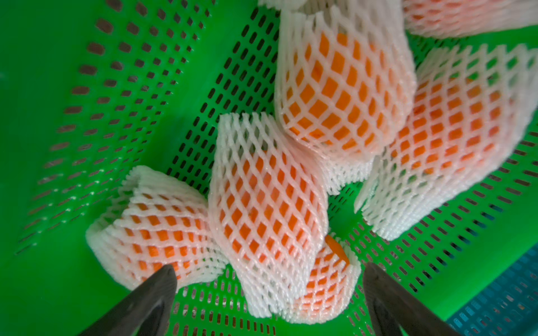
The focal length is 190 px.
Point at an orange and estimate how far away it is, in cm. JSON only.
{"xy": [344, 139], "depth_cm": 10.0}
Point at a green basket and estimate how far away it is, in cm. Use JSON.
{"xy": [122, 76], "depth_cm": 7.7}
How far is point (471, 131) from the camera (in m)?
0.112
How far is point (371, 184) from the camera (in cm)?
15.5
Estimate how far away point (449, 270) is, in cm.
13.6
